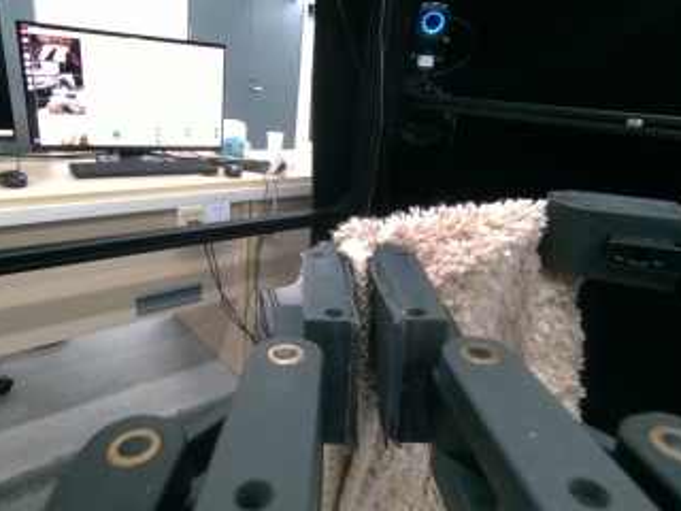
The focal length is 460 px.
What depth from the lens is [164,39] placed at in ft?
4.775

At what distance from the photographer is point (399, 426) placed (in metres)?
0.082

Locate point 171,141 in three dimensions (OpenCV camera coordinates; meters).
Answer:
(-0.590, -0.396, 1.569)

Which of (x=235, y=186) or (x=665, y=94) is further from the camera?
(x=235, y=186)

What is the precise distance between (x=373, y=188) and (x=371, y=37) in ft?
1.265

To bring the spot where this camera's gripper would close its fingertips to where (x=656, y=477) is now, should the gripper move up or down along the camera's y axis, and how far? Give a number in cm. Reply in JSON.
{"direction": "down", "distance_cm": 1.7}

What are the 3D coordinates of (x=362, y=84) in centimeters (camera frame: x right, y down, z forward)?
(5.7, -45.5, 123.2)

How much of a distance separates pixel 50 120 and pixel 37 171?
177 mm

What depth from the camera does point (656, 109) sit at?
924 mm

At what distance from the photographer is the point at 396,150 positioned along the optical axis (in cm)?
130.9

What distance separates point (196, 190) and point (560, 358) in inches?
50.94

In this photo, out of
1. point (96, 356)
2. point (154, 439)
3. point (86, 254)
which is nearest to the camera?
point (154, 439)

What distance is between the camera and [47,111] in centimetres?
132.1

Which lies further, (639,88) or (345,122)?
(345,122)

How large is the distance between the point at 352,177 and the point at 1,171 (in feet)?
3.209

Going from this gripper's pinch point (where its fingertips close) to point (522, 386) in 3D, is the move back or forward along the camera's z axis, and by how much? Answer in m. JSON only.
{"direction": "back", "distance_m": 0.048}

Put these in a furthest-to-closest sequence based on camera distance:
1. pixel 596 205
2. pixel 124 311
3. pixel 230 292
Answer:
pixel 230 292 → pixel 124 311 → pixel 596 205

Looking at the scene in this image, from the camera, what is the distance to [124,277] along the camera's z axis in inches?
50.73

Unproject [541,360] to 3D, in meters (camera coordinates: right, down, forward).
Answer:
(0.070, 0.037, 0.166)

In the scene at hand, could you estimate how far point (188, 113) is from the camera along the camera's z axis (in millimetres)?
1577

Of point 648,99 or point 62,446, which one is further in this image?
point 62,446

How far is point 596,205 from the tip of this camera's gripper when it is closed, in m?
0.093

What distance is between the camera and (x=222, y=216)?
1406mm

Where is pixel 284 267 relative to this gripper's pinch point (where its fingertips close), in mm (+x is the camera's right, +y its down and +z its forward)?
(-207, 35, 1541)

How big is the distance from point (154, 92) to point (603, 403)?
1551mm

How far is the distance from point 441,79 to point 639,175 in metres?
0.529

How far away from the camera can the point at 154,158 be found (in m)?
1.539
